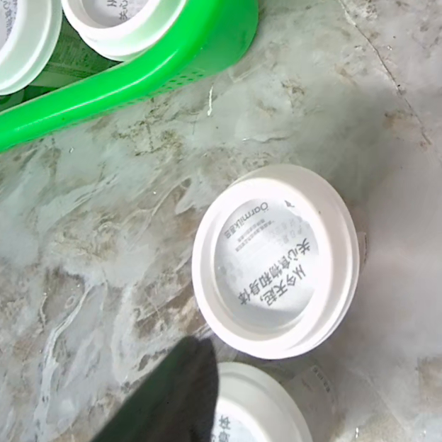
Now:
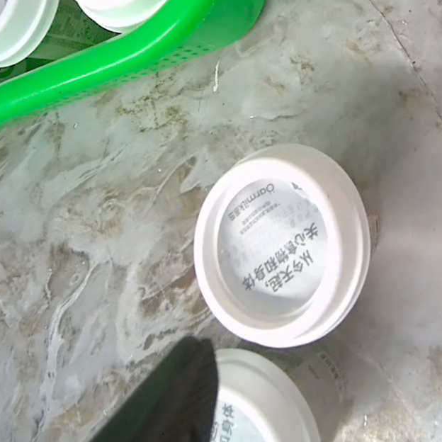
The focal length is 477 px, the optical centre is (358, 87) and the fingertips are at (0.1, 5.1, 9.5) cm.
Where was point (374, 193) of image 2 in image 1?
[362, 210]
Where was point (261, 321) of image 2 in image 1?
[256, 333]
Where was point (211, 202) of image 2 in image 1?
[208, 221]
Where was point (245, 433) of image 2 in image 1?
out of view
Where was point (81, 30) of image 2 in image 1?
[80, 58]
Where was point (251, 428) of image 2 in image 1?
[248, 438]
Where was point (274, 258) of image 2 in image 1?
[269, 274]
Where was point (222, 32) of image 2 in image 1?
[218, 58]
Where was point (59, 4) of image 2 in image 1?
[60, 34]
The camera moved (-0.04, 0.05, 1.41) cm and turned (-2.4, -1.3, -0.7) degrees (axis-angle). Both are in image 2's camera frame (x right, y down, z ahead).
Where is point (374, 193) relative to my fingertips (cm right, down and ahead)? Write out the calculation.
Match in image 1: (362, 210)
Lens distortion: small
Without the rotation = (362, 210) rotated by (2.4, 1.3, 0.7) degrees = (371, 189)
Parallax in y = 189 − 193 = -4 px, too small to triangulate
Depth ≈ 25.1 cm
Right of the camera ≈ 0.8 cm
Down from the camera ≈ 5.2 cm
From the fingertips = (right, down, depth) − fingertips = (0.8, 5.2, 25.1) − (0.1, 5.1, 9.5) = (0.7, 0.1, 15.6) cm
If I closed now, would that point be between the fingertips? no
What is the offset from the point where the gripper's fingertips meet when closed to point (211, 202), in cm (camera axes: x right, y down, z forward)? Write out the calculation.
Match in image 1: (208, 221)
Lens distortion: small
Without the rotation = (208, 221) rotated by (2.4, 1.3, 0.7) degrees = (220, 197)
Parallax in x = 220 − 211 = 9 px, too small to triangulate
Depth ≈ 19.0 cm
Right of the camera ≈ -5.9 cm
Down from the camera ≈ 4.3 cm
From the fingertips = (right, down, depth) − fingertips = (-5.9, 4.3, 19.0) − (0.1, 5.1, 9.5) = (-6.0, -0.8, 9.5) cm
If I closed now, would that point be between the fingertips? no
